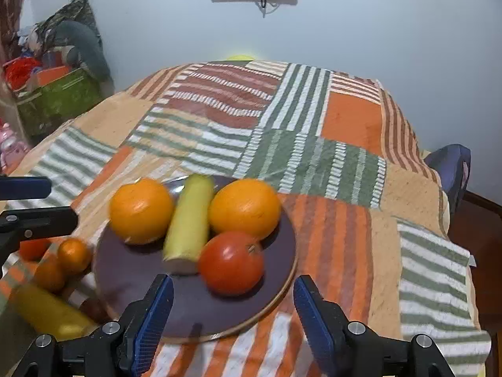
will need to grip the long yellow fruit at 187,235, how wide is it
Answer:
3.5 centimetres
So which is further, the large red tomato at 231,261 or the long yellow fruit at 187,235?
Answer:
The long yellow fruit
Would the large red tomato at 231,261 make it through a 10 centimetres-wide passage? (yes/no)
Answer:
Yes
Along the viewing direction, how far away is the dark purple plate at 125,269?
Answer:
21.3 centimetres
